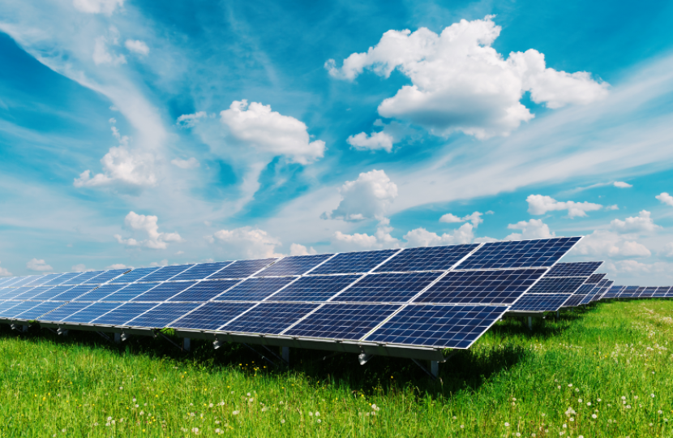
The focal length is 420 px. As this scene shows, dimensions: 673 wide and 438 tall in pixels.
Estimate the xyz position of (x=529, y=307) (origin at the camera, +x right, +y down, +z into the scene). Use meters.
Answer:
(9.44, 4.30, 20.53)

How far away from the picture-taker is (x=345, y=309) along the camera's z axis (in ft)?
38.9

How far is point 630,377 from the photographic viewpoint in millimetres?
10109

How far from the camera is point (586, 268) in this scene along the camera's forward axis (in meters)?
33.5

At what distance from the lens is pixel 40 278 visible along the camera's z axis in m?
33.5

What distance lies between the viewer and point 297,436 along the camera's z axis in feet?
24.3

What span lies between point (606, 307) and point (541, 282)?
713 inches

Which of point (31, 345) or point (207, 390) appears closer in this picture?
point (207, 390)

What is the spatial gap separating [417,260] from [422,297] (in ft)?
12.1

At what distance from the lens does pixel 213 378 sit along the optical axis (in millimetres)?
11031

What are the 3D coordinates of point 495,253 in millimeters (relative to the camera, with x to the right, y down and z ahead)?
(5389, 1166, 14219)

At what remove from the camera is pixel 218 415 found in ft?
28.2

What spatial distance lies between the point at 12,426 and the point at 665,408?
13.1 m

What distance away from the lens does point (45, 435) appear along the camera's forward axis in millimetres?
8039

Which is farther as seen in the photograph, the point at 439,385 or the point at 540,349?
the point at 540,349

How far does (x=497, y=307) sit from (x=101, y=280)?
25.4 meters

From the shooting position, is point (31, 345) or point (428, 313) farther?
point (31, 345)

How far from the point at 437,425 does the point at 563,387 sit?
144 inches

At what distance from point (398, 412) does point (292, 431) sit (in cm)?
206

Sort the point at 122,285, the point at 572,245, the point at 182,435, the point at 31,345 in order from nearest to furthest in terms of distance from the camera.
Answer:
the point at 182,435, the point at 572,245, the point at 31,345, the point at 122,285

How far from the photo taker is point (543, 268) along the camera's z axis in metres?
11.9

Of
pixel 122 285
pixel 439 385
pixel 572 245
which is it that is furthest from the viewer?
pixel 122 285

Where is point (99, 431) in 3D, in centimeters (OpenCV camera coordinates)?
(-454, 408, 805)
